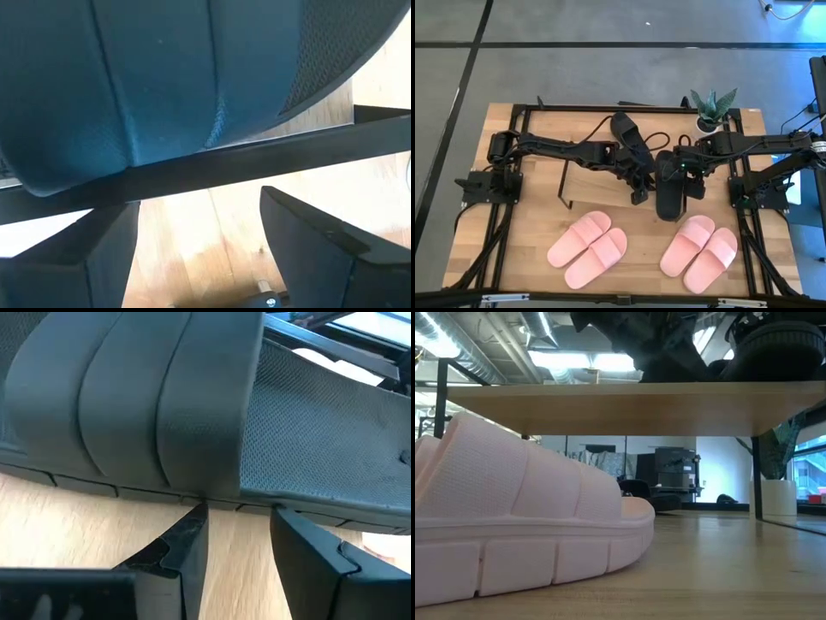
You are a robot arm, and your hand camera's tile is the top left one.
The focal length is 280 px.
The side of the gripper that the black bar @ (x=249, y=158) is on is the right.
